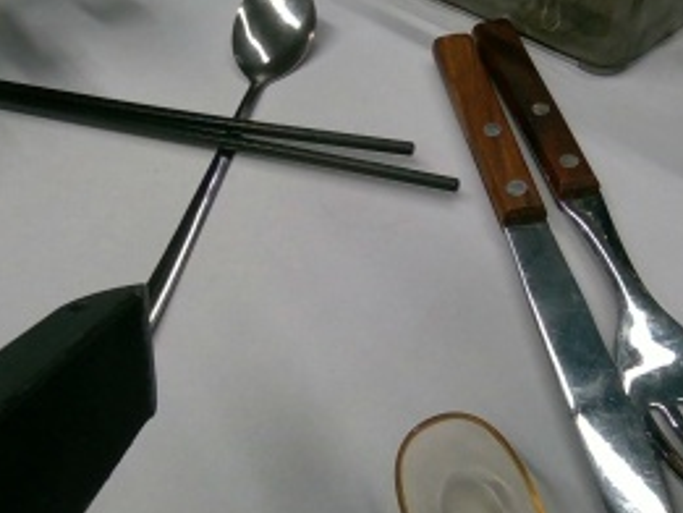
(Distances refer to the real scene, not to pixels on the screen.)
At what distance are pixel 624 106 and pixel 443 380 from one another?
0.124 m

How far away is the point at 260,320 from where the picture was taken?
6.24 inches

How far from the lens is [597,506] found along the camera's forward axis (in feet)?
0.375

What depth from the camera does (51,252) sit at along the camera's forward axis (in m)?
0.189

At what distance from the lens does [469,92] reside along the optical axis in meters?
0.195

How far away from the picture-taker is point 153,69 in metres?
0.255

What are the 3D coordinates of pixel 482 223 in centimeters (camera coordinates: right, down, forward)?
(4.2, -1.0, 16.9)

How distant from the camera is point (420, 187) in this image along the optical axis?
18.2cm

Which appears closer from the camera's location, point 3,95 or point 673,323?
point 673,323

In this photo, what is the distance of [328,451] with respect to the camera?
131 millimetres

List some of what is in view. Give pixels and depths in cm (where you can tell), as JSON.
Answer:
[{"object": "wooden-handled knife", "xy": [537, 263], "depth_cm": 15.3}, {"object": "small gold-rimmed glass dish", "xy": [472, 503]}]

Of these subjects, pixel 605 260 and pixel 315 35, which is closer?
pixel 605 260

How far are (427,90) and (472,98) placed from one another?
0.027 m

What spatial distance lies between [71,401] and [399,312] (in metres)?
0.099

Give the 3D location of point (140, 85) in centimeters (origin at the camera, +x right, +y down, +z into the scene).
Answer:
(-8.6, -7.4, 24.9)

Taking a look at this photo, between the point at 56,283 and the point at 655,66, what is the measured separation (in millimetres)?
220

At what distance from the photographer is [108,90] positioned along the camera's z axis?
0.249 metres

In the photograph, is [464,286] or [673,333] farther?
[464,286]
